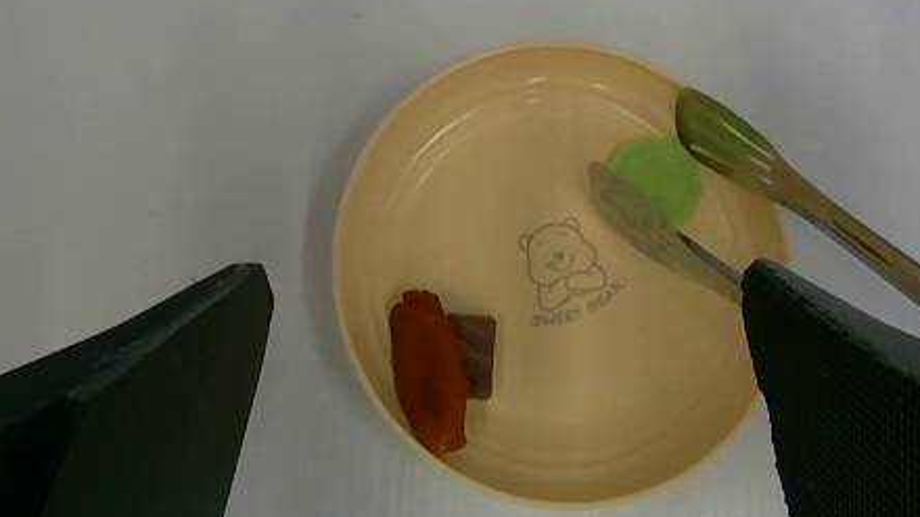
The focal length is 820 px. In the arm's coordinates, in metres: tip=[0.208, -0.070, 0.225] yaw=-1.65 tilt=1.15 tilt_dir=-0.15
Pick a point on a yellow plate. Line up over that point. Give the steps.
Yellow plate: pixel (624, 384)
Going straight down, the gripper lands at: (431, 349)
Offset right in the picture ≈ 0.087 m
Offset up in the picture ≈ -0.012 m
Picture right, in the arm's axes = (cos(yaw), sin(yaw)) = (cos(-1.65), sin(-1.65)) = (-0.079, -0.997)
Picture up, in the arm's axes = (-sin(yaw), cos(yaw)) = (0.997, -0.079)
Move = offset right × picture right + offset up × picture up = 0.087 × (-0.079, -0.997) + (-0.012) × (0.997, -0.079) = (-0.019, -0.086) m
Goal = tip + move = (0.208, -0.070) + (-0.019, -0.086) = (0.189, -0.156) m
Distance to move = √((-0.019)² + (-0.086)²) = 0.088 m
Lined up before moving (within 0.02 m)? 0.088 ≥ 0.02, so no
